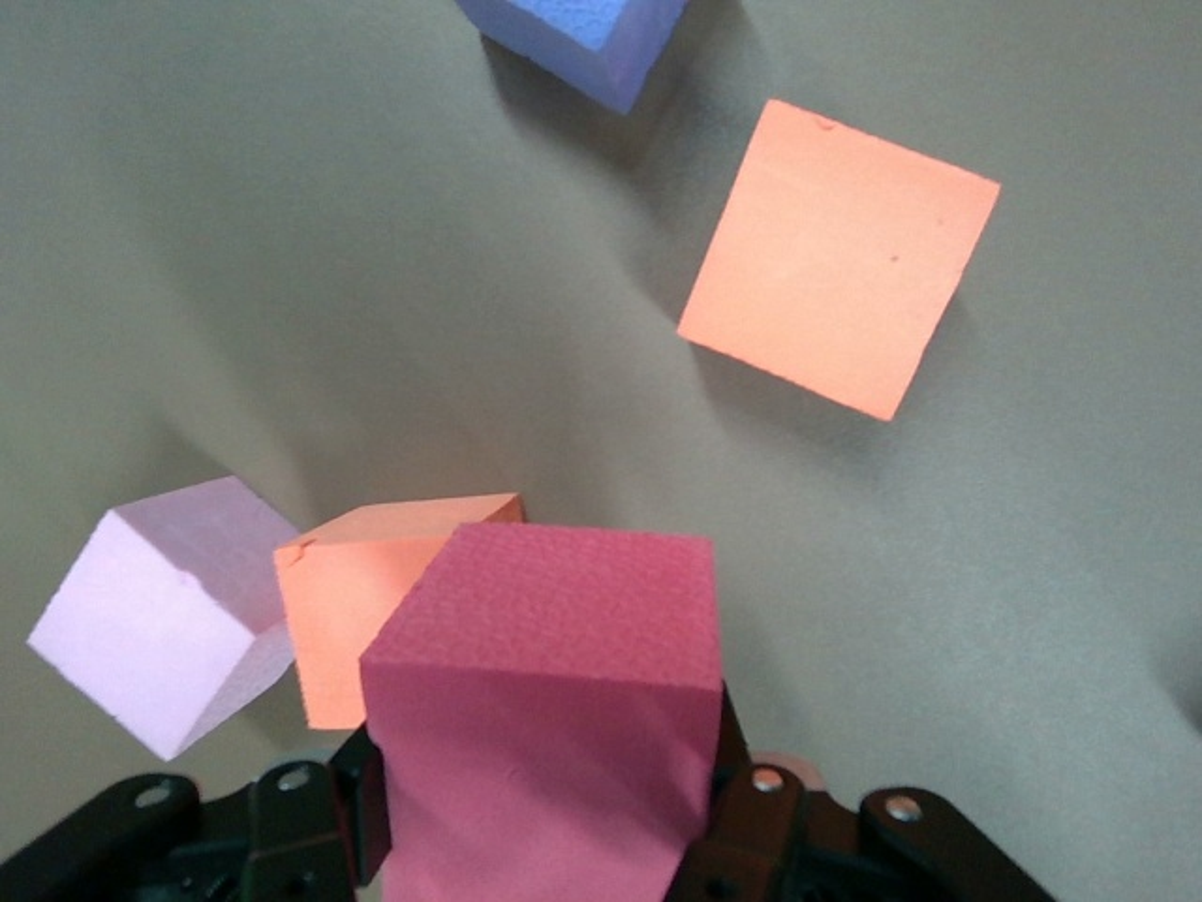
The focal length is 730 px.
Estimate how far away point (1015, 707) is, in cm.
24.9
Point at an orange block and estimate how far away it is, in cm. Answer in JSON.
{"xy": [846, 239], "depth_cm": 17.9}
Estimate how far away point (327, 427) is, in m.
0.272
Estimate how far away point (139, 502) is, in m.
0.235
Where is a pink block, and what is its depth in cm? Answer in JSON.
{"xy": [545, 675], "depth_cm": 11.5}
